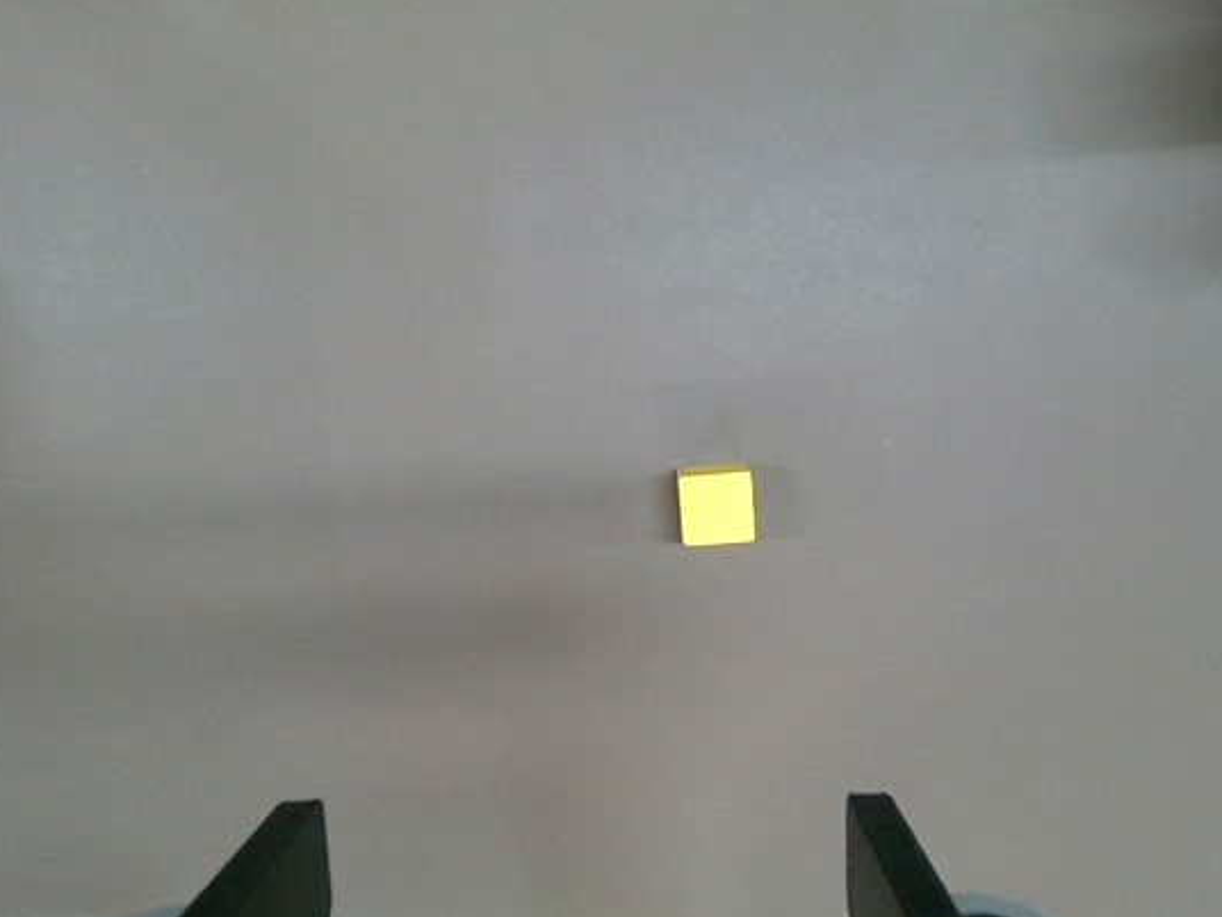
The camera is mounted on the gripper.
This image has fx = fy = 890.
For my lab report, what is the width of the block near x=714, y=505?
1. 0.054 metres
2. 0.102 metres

1.

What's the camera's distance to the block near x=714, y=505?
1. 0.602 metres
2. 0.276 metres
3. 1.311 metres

1.

